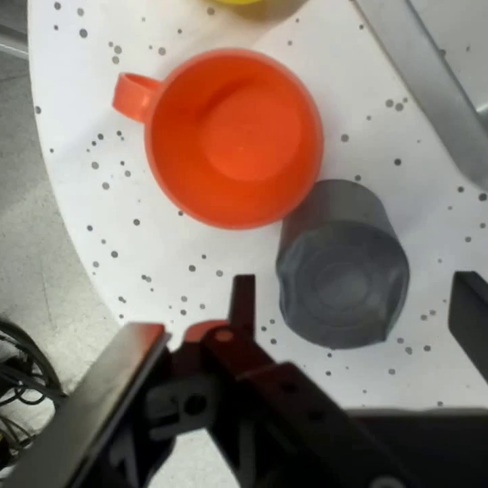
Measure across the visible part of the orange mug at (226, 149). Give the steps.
Actual span ≈ 5.8 cm
Opposite edges: (202, 54), (247, 229)
Span in the image = √((247 - 202)² + (229 - 54)²) = 181 px
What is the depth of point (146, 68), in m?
0.193
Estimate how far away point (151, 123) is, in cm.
16.0
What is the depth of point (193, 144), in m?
0.182
